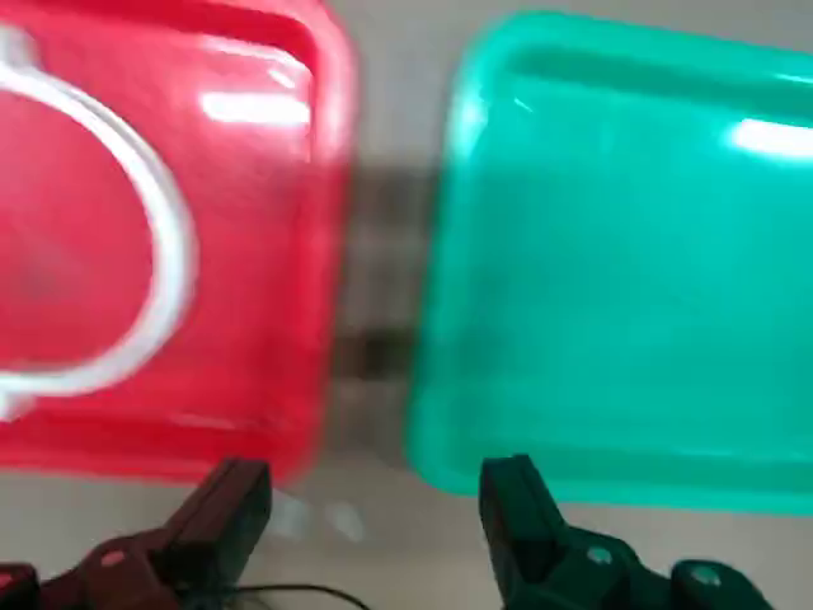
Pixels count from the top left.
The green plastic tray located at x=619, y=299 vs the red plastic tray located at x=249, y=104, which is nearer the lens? The red plastic tray.
